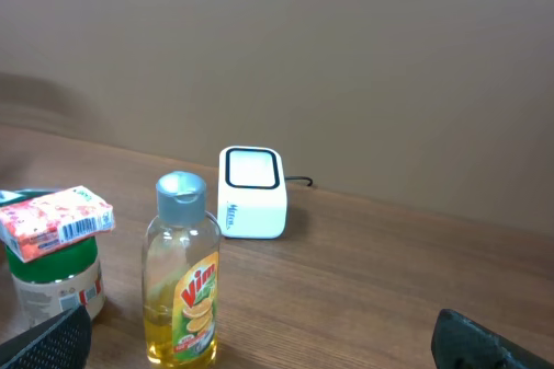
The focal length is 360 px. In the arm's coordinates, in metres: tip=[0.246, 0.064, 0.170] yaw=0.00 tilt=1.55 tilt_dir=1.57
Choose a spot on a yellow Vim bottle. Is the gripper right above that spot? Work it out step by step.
Yellow Vim bottle: at (183, 287)
Going straight down, the gripper lands: below the image
Error right in the image ≈ -0.044 m
Error up in the image ≈ 0.115 m
Image right, in the arm's axes = (cos(yaw), sin(yaw)) = (cos(0.00), sin(0.00)) = (1.000, 0.000)
Image up, in the arm's axes = (-sin(yaw), cos(yaw)) = (0.000, 1.000)
Move = error right × image right + error up × image up = -0.044 × (1.000, 0.000) + 0.115 × (0.000, 1.000) = (-0.044, 0.115) m
Target = tip + move = (0.246, 0.064) + (-0.044, 0.115) = (0.202, 0.179) m
Distance to move = √((-0.044)² + 0.115²) = 0.123 m
Lined up (within 0.02 m)? 0.123 ≥ 0.02, so no
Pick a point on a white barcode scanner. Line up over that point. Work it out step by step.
White barcode scanner: at (251, 192)
Going straight down, the gripper lands: below the image
Error right in the image ≈ -0.004 m
Error up in the image ≈ 0.344 m
Image right, in the arm's axes = (cos(yaw), sin(yaw)) = (cos(0.00), sin(0.00)) = (1.000, 0.000)
Image up, in the arm's axes = (-sin(yaw), cos(yaw)) = (0.000, 1.000)
Move = error right × image right + error up × image up = -0.004 × (1.000, 0.000) + 0.344 × (0.000, 1.000) = (-0.004, 0.344) m
Target = tip + move = (0.246, 0.064) + (-0.004, 0.344) = (0.242, 0.408) m
Distance to move = √((-0.004)² + 0.344²) = 0.344 m
Lined up before the move (within 0.02 m)? 0.344 ≥ 0.02, so no
